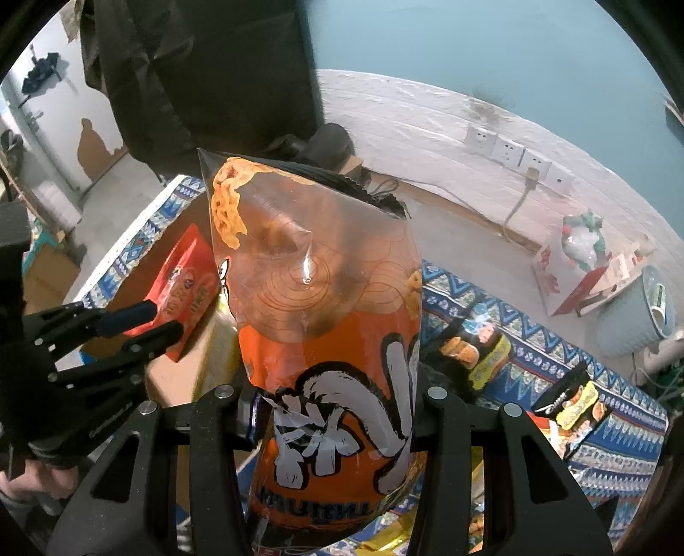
Checking: how far is the big orange snack bag at column 316, row 300 from my camera right now? 69 mm
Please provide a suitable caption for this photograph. A black gripper holds a packaged snack above a cloth-covered surface.
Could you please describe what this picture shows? The picture shows a mostly orange snack bag held up by a black gripper, with other packets on a blue and white patterned cloth below and a blue and white wall behind.
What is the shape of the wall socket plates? The wall socket plates are square.
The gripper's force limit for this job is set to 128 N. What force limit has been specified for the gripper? 128 N
